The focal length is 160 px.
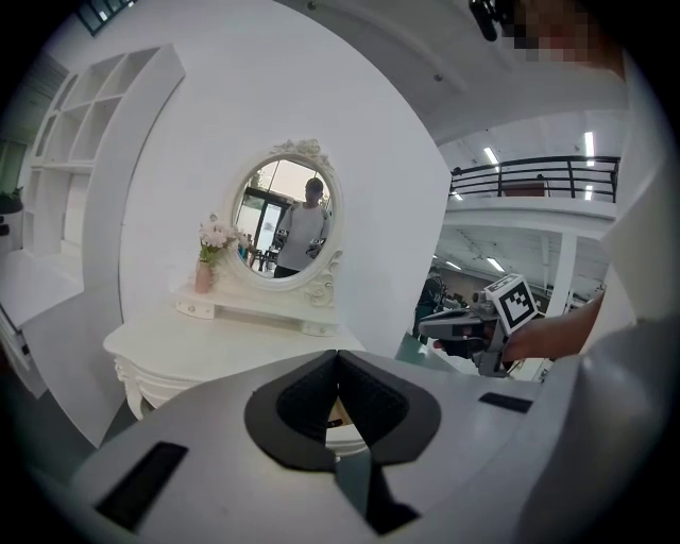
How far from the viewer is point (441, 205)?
101.0 cm

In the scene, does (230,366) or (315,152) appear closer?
(230,366)

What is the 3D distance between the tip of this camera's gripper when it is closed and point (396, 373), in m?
0.043

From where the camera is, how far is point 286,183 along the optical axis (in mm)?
655

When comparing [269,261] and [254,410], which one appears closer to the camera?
[254,410]

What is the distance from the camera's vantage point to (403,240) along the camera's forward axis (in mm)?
936

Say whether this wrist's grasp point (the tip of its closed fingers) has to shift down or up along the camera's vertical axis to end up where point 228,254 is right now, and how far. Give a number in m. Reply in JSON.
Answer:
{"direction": "up", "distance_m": 0.134}

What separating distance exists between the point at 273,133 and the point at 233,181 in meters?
0.287

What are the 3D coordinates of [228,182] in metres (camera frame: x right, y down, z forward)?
(-0.458, -0.383, 0.541)

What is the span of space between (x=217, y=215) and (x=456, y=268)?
6104 millimetres

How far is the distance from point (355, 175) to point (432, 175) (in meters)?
0.638

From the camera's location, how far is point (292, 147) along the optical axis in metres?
0.575

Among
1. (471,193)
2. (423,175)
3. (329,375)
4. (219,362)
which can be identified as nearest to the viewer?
(329,375)

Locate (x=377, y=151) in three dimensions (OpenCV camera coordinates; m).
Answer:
(0.217, -0.677, 0.749)

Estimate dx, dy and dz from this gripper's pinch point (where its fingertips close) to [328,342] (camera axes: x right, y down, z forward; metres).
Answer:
(-0.052, 0.261, 0.582)

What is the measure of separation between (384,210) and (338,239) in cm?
32.3

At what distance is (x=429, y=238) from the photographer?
1022 mm

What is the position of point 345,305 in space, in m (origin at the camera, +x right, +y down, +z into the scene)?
(0.041, 0.179, 0.881)

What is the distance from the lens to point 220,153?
0.504m

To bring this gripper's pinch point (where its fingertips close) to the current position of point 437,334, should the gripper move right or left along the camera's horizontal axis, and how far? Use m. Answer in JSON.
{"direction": "right", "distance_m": 0.160}

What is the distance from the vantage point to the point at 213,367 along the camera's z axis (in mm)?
348

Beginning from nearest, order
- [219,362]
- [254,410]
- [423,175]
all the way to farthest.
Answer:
[254,410]
[219,362]
[423,175]

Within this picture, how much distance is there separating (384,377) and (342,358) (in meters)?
0.032

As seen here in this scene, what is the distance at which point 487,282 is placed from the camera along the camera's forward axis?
4.013m

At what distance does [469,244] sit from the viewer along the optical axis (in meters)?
4.005

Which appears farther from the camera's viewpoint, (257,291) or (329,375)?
(257,291)

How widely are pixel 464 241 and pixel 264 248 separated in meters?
5.309
